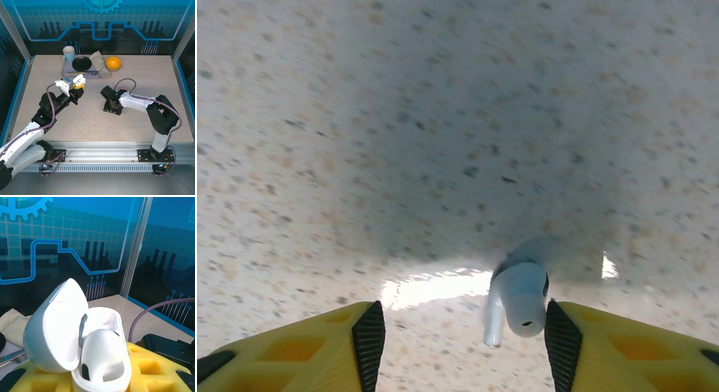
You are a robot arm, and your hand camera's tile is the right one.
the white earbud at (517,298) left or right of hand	Right
